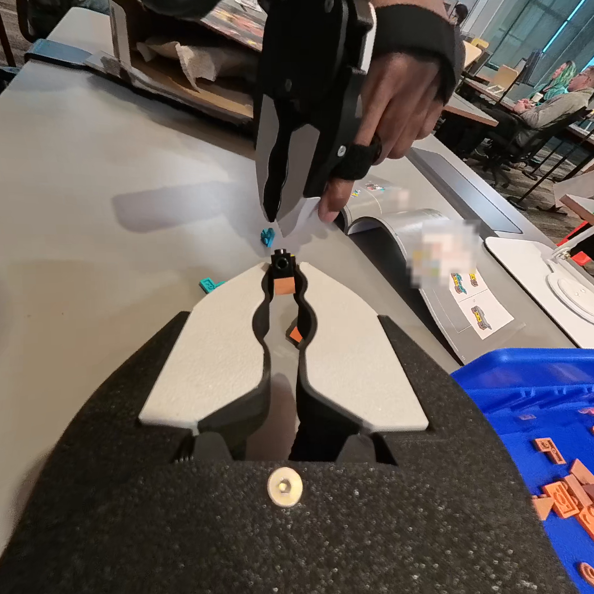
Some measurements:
**Please tell me the depth of the grey table at (51, 170) as seen from the camera. Tell me briefly.**
From the lens, the grey table at (51, 170) is about 22.6 cm away.

**Please tell me the depth of the point at (459, 177) as seen from the camera. Tell me briefly.**
From the lens, the point at (459, 177) is about 56.6 cm away.

**Please tell me the depth of the point at (304, 42) as seen from the camera. Tell me briefly.**
From the lens, the point at (304, 42) is about 14.7 cm away.

